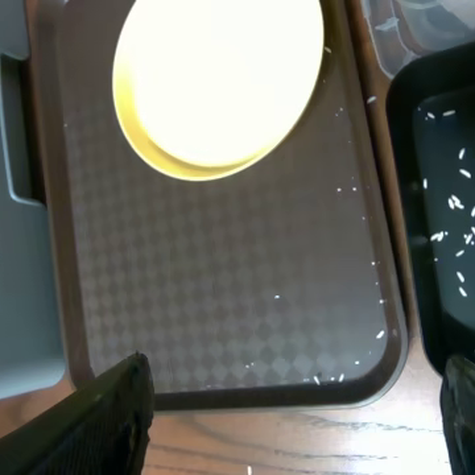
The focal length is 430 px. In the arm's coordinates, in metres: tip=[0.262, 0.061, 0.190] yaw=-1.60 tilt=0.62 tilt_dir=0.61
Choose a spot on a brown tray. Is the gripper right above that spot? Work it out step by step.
Brown tray: at (226, 275)
Where the gripper would land: (412, 307)
Gap right in the image ≈ -0.139 m
Gap up in the image ≈ 0.018 m
Image right, in the arm's axes = (cos(yaw), sin(yaw)) = (cos(-1.60), sin(-1.60)) = (-0.029, -1.000)
Image up, in the arm's axes = (-sin(yaw), cos(yaw)) = (1.000, -0.029)
Move = gap right * image right + gap up * image up = -0.139 * (-0.029, -1.000) + 0.018 * (1.000, -0.029) = (0.022, 0.138) m
Target = tip + move = (0.262, 0.061) + (0.022, 0.138) = (0.284, 0.199) m
Distance to move = sqrt(0.022^2 + 0.138^2) = 0.140 m
Lined up (within 0.02 m)? 0.140 >= 0.02, so no
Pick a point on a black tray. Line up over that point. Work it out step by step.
Black tray: at (443, 83)
Where the gripper would land: (412, 307)
Gap right in the image ≈ 0.022 m
Gap up in the image ≈ 0.138 m
Image right, in the arm's axes = (cos(yaw), sin(yaw)) = (cos(-1.60), sin(-1.60)) = (-0.029, -1.000)
Image up, in the arm's axes = (-sin(yaw), cos(yaw)) = (1.000, -0.029)
Move = gap right * image right + gap up * image up = 0.022 * (-0.029, -1.000) + 0.138 * (1.000, -0.029) = (0.137, -0.026) m
Target = tip + move = (0.262, 0.061) + (0.137, -0.026) = (0.399, 0.035) m
Distance to move = sqrt(0.137^2 + (-0.026)^2) = 0.139 m
Already lined up (within 0.02 m)? 0.139 >= 0.02, so no
